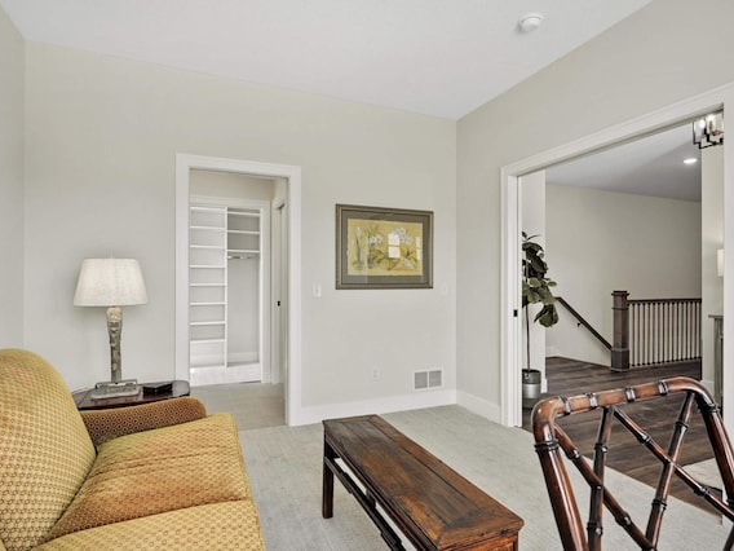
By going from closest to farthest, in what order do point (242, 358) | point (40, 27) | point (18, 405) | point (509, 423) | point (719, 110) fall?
point (18, 405) < point (719, 110) < point (40, 27) < point (509, 423) < point (242, 358)

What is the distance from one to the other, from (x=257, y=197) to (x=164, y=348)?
8.08 feet

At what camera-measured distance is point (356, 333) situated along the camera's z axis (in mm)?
3858

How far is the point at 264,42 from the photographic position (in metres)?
2.92

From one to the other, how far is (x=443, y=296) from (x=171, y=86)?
2839mm

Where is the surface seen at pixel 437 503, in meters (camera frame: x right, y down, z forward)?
(0.22, 0.70, 1.36)

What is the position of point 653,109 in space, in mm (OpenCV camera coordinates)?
(1602, -928, 2410)

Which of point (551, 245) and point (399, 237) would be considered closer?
point (399, 237)

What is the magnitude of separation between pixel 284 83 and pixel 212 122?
0.65 metres

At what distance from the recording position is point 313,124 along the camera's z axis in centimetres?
374

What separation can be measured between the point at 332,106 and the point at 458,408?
114 inches

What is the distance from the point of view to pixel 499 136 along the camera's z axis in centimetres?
367

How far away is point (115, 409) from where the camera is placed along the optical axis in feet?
6.76

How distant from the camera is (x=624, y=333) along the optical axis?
19.7 ft

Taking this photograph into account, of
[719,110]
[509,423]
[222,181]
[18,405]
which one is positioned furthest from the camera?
[222,181]

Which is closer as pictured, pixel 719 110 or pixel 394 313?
pixel 719 110

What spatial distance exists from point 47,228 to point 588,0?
142 inches

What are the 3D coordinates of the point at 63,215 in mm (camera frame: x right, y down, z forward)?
(-2023, -402, 3036)

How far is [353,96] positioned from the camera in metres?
3.76

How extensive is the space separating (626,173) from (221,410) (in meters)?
6.01

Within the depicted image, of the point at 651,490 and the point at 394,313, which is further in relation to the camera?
the point at 394,313

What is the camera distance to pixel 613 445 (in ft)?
9.96

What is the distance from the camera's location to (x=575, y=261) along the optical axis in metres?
6.99
